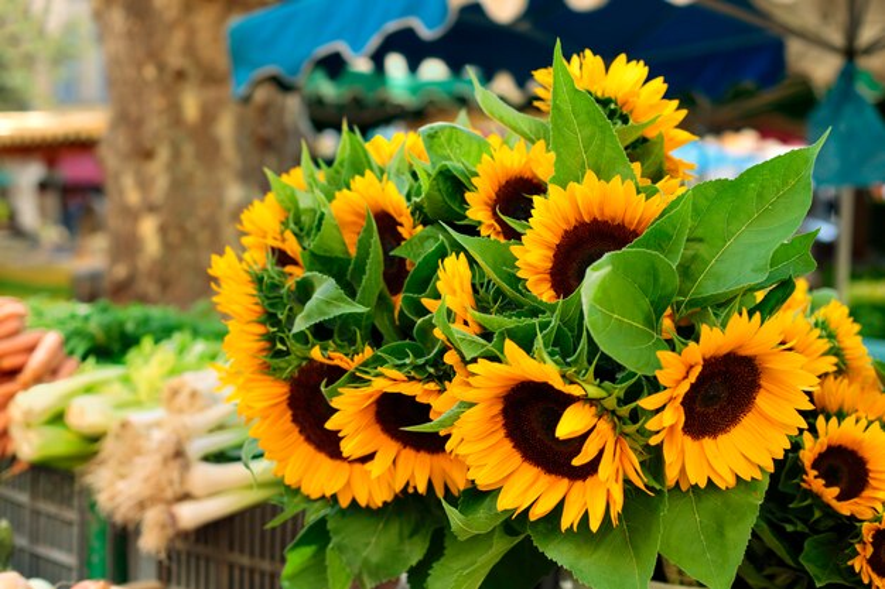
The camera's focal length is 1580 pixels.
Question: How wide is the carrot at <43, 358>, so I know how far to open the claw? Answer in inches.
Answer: The carrot at <43, 358>: about 1.3 in.

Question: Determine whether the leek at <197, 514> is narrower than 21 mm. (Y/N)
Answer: N

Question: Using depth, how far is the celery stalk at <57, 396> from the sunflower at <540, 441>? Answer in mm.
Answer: I'd say 937 mm.

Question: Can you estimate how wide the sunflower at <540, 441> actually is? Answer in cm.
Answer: It's about 15.8 cm across.

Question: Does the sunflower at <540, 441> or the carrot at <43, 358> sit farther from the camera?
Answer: It would be the carrot.

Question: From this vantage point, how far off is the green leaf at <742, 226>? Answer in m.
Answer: The camera is 1.257 m from the green leaf at <742, 226>.

